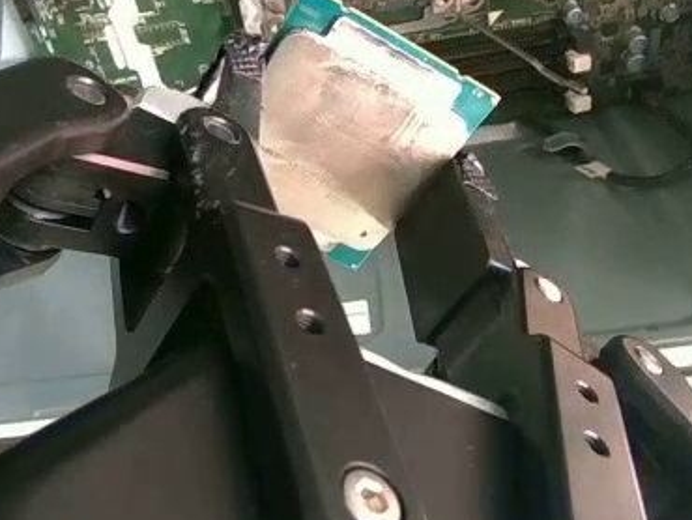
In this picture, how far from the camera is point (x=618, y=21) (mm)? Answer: ~314 millimetres
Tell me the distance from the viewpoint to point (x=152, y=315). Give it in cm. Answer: ~10.0 centimetres
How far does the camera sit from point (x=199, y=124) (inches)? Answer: ~4.3 inches
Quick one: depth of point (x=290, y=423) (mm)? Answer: ~67 millimetres
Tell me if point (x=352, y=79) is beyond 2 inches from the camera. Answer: Yes
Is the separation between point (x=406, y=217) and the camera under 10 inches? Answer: Yes
